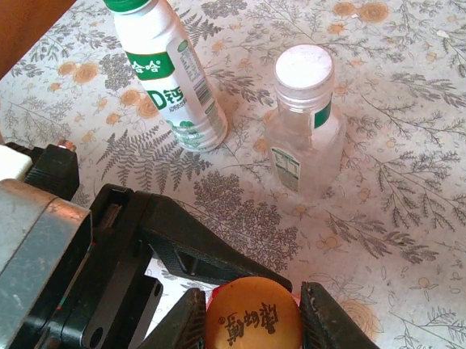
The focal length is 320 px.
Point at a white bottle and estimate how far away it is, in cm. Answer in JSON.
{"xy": [155, 40], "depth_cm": 24.5}
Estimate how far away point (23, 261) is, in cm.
7.2
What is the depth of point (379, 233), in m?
0.31
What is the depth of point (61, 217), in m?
0.08
